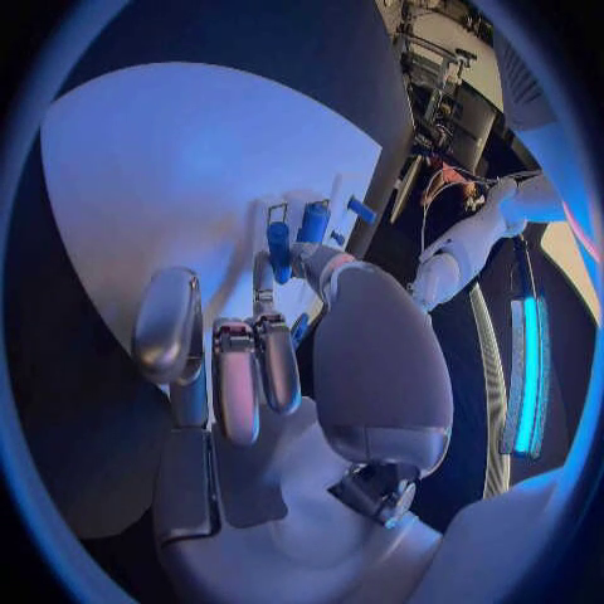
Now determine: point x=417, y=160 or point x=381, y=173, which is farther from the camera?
Point x=417, y=160
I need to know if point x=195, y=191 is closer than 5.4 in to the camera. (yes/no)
Yes
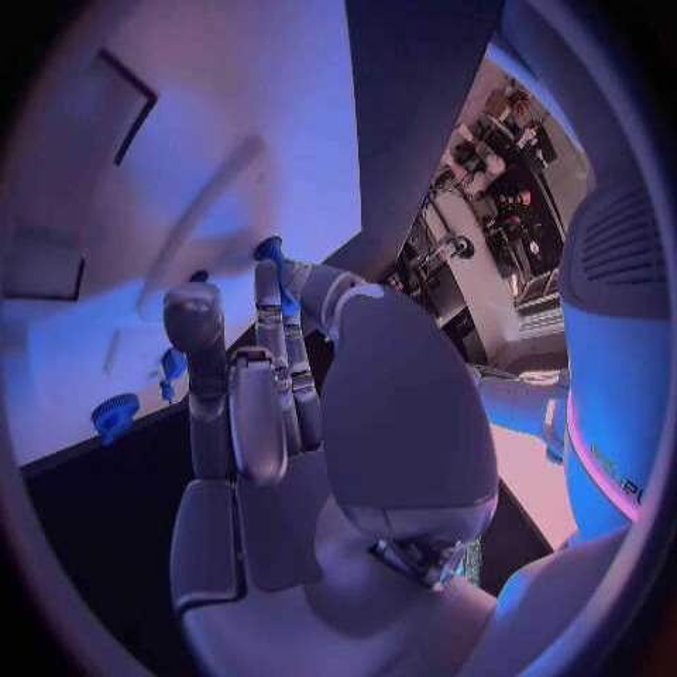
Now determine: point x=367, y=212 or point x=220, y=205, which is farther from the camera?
Point x=367, y=212
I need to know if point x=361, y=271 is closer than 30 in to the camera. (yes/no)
Yes
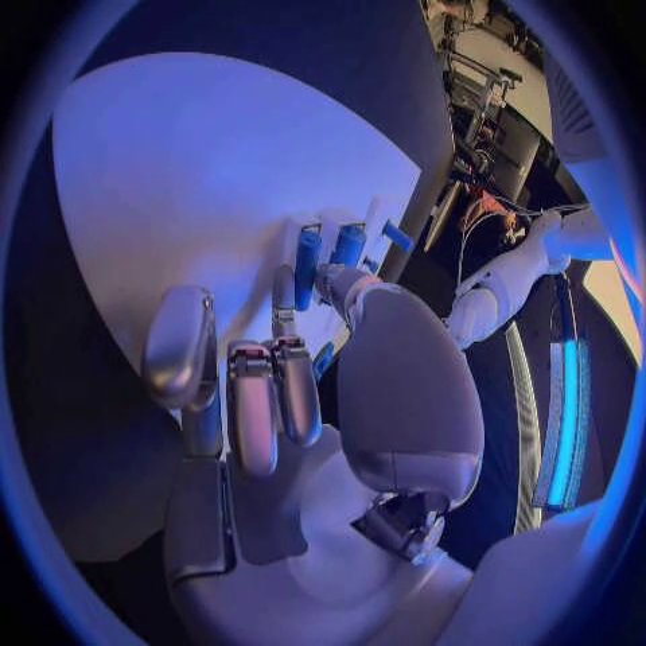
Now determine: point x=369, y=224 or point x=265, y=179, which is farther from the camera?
Point x=369, y=224
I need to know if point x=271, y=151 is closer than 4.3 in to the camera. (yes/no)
Yes
